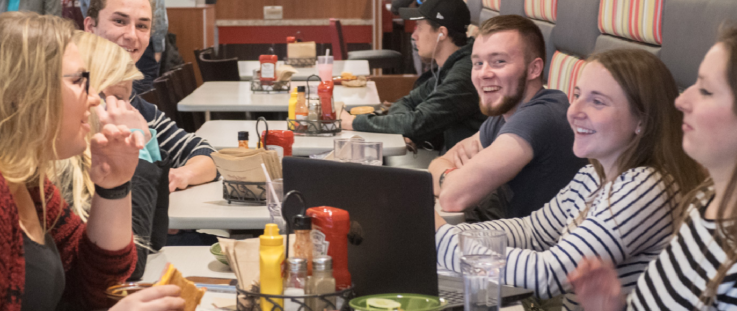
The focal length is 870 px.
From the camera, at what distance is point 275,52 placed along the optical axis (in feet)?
35.8

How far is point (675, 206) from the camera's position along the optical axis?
1728 millimetres

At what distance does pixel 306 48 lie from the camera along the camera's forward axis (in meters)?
6.35

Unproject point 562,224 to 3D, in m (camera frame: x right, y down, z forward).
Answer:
(0.48, 0.17, 2.16)

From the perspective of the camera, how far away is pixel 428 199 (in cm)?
155

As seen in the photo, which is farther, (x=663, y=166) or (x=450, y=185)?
(x=450, y=185)

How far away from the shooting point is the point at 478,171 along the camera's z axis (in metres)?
2.49

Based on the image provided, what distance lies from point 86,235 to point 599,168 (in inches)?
44.1

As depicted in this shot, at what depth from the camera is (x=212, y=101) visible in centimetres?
443

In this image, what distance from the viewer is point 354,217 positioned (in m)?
1.66

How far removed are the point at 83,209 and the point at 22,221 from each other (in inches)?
14.0

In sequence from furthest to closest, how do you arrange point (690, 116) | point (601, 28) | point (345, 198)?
point (601, 28)
point (345, 198)
point (690, 116)

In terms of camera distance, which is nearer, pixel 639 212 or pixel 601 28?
pixel 639 212

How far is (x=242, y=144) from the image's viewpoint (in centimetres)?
263

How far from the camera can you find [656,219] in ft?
5.62

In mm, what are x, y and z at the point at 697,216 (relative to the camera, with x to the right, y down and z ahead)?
(547, 102, 1472)

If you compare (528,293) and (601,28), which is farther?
(601,28)

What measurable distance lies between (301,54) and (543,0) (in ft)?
6.66

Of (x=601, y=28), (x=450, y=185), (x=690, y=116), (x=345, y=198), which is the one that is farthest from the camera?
(x=601, y=28)

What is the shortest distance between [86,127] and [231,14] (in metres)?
9.80

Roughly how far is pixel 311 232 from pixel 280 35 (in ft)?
32.0

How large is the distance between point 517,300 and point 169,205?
1.08m

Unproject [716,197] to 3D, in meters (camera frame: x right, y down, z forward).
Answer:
(0.57, 0.07, 1.44)
